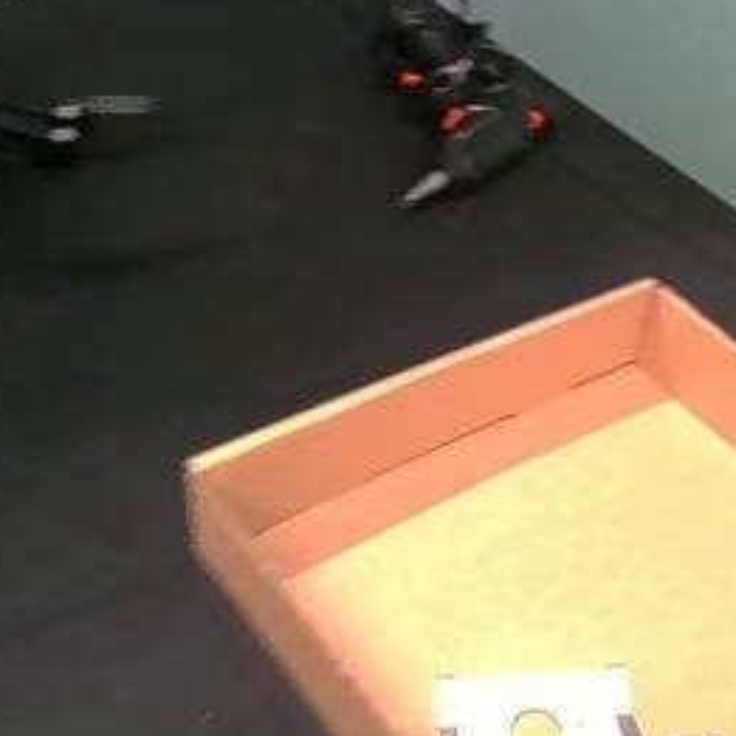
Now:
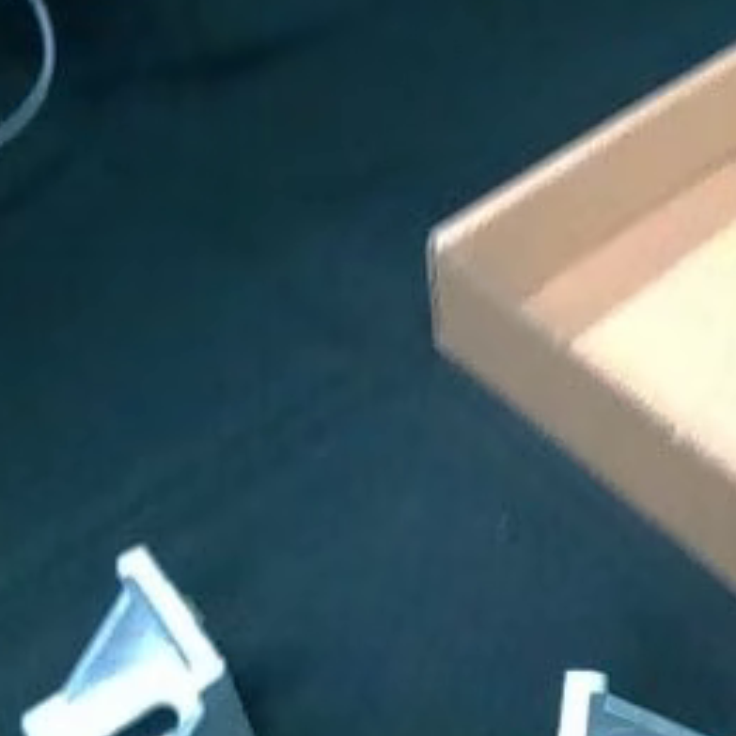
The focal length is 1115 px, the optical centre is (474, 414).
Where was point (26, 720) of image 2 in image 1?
out of view
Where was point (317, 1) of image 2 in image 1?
[189, 224]
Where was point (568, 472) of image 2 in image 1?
[276, 682]
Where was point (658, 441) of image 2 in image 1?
[333, 669]
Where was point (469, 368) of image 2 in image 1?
[217, 575]
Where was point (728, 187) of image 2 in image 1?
[494, 446]
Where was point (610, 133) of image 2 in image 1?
[376, 391]
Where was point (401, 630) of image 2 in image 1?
out of view
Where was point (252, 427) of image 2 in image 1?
[10, 601]
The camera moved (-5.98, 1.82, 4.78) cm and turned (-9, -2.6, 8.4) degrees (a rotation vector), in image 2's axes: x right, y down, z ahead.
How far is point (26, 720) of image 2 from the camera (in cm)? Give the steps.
Match in image 1: out of view, so can't triangulate
Depth ≈ 23.9 cm
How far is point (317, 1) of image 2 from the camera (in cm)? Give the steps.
Match in image 1: (189, 224)
Lens distortion: small
With the camera's turn undone = (189, 224) rotated by (9, 2.6, -8.4) degrees = (194, 83)
Shift in x = 194 - 317 = -123 px
Pixels from centre = 194 - 474 = -280 px
Depth = (focal length · move right - pixels from centre · move ahead) / shift = (1115 · (-5.98) - (-280) · 4.78) / (-123) = (-6667.7 - (-1338.4)) / (-123) = -5329.3 / (-123) = 43.3 cm
